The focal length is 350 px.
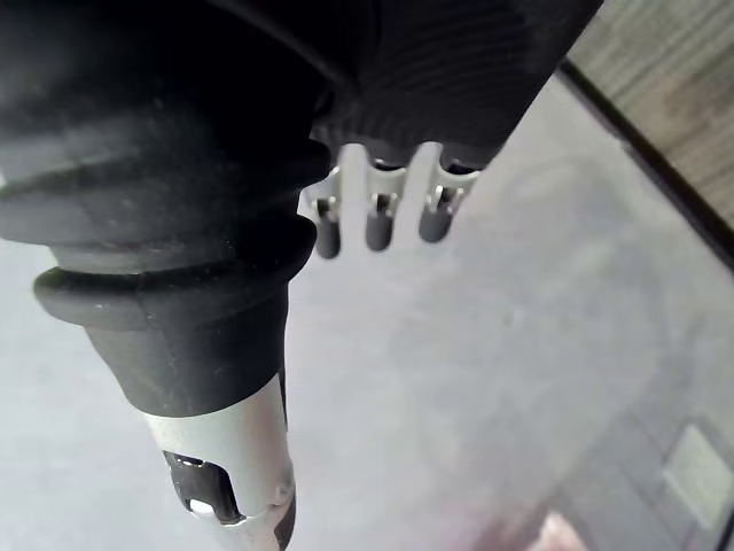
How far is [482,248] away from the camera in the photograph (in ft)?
1.212

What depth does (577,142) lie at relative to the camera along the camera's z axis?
483 millimetres

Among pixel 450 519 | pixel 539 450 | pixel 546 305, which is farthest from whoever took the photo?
pixel 546 305

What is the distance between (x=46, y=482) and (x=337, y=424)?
0.605 ft

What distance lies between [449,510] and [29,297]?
343 mm

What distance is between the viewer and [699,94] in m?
0.436

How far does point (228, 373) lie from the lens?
0.206ft

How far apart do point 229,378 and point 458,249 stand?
0.326 meters

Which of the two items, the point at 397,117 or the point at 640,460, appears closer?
the point at 397,117

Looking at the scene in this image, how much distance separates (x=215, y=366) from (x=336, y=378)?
224 mm

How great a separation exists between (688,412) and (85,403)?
592mm

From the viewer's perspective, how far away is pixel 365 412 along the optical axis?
0.901 feet

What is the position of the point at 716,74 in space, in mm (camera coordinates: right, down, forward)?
(448, -270, 412)

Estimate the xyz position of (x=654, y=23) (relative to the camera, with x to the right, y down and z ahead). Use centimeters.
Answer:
(38.4, -34.6, 43.2)

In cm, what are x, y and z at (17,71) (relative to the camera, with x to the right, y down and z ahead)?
(-3.8, -2.4, 3.6)

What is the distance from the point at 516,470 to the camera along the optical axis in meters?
0.301

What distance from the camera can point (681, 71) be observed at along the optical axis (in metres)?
0.438

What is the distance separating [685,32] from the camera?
413mm

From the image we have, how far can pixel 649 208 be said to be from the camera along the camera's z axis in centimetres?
49.0

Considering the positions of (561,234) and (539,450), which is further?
(561,234)

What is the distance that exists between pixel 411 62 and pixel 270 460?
89mm

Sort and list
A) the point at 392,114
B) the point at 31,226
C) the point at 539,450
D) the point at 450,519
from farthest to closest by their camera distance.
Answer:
the point at 539,450 → the point at 450,519 → the point at 392,114 → the point at 31,226

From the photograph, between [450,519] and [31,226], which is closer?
[31,226]
